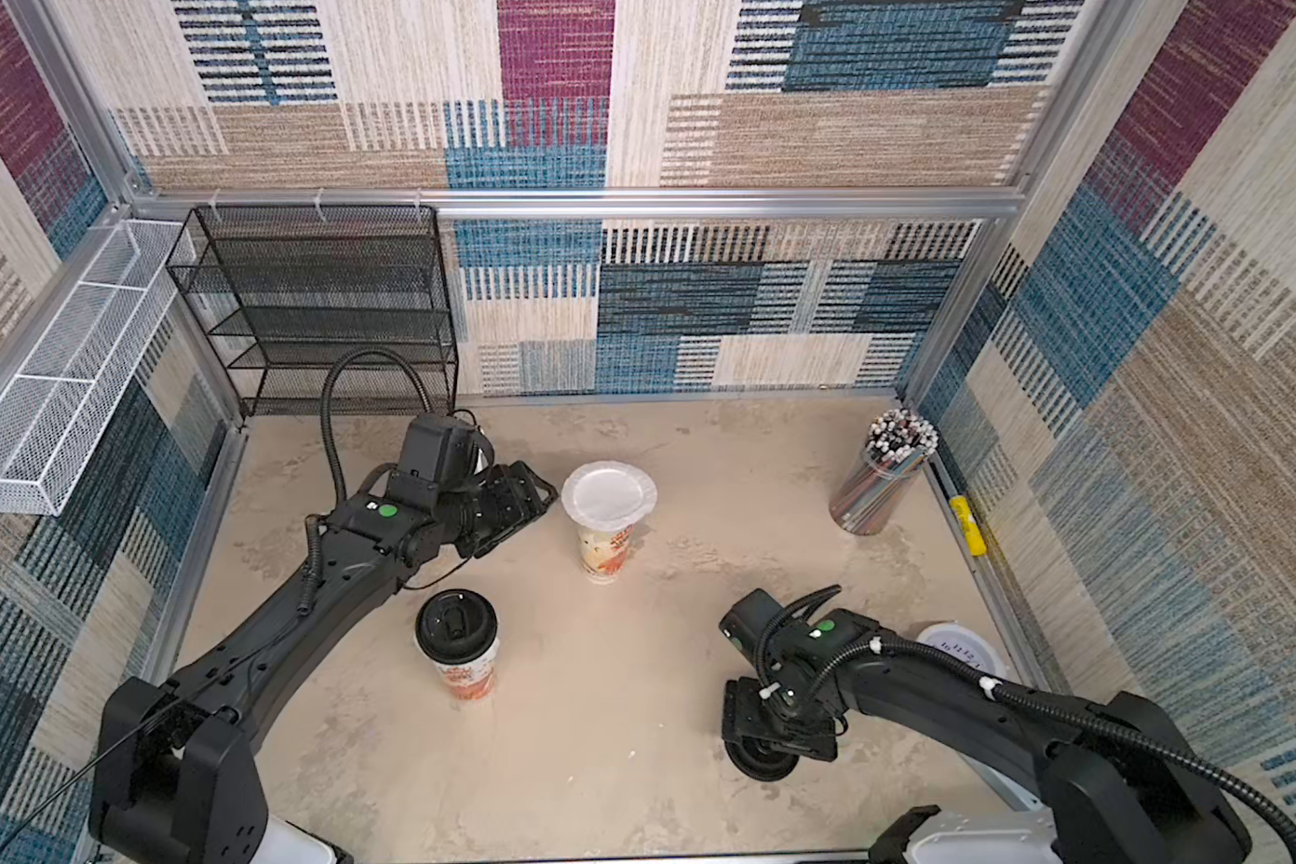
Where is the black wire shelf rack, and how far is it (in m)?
(290, 293), 1.103 m
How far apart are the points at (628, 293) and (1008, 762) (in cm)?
81.0
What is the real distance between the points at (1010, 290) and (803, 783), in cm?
74.4
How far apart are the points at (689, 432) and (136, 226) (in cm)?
86.4
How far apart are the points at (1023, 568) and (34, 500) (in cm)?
120.4
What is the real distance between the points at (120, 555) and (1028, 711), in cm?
101.0
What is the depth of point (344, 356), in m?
0.709
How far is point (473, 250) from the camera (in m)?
1.048
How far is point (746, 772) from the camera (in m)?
0.839
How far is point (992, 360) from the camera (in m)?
1.054
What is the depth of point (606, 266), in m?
1.075
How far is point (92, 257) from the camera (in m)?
0.858
